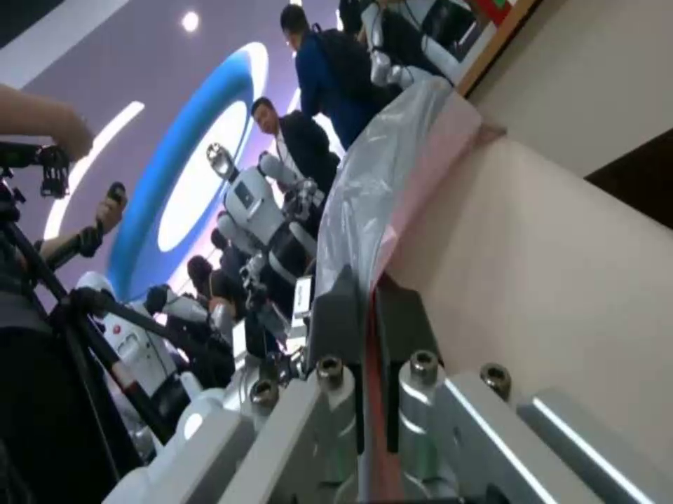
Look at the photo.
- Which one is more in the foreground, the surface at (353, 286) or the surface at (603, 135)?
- the surface at (353, 286)
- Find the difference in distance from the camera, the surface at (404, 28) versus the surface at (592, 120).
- ~164.4 centimeters
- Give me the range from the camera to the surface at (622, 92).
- ~33.4 centimeters
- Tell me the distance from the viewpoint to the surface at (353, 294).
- ~11.9 centimeters
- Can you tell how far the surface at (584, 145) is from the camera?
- ~38.7 centimeters
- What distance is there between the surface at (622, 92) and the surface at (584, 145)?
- ~5.9 centimeters
